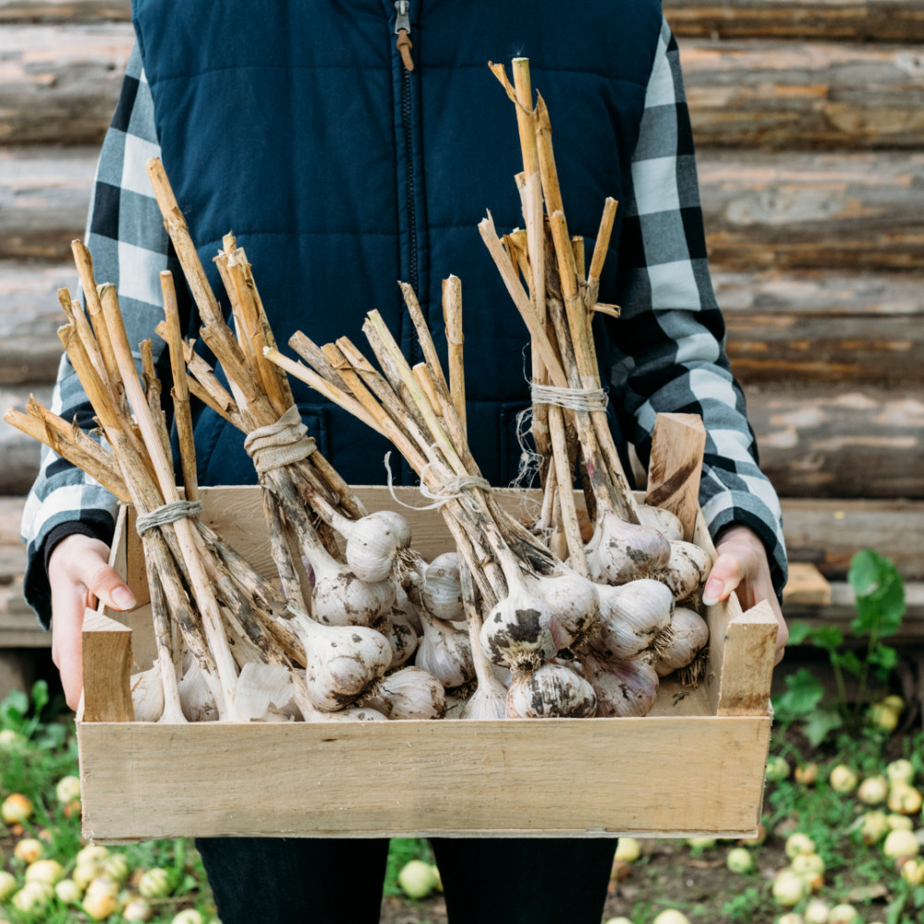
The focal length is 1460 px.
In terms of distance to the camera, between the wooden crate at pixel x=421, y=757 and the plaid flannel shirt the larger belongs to the plaid flannel shirt.
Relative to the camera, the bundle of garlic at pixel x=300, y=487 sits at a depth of ninety-nine centimetres.
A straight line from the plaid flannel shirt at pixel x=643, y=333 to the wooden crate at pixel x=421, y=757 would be forty-nine centimetres long.
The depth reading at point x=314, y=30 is one hundred fourteen centimetres.
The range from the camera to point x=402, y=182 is one hundred fifteen centimetres.
